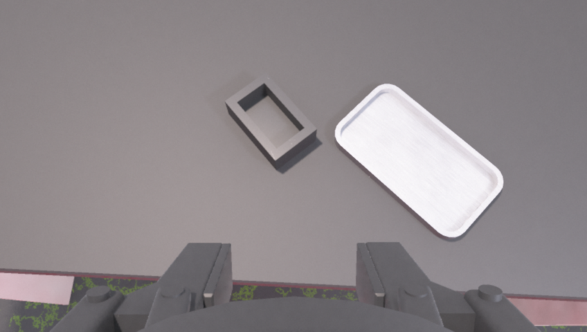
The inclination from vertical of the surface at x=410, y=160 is 90°.
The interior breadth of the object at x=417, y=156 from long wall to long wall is 8 cm.
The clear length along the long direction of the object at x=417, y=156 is 15 cm.
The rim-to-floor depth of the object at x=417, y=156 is 1 cm.
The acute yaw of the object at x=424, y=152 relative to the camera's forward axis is 45°.
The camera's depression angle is 71°.
